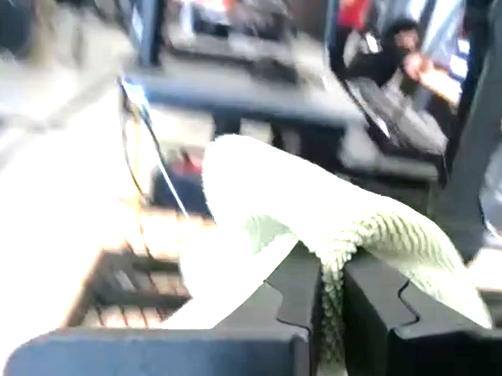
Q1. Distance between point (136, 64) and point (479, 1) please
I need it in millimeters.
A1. 600 mm

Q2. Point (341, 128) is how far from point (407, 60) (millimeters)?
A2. 2250 mm

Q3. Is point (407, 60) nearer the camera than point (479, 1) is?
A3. no

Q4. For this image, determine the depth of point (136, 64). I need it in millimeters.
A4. 742 mm

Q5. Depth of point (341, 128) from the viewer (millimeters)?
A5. 710 mm

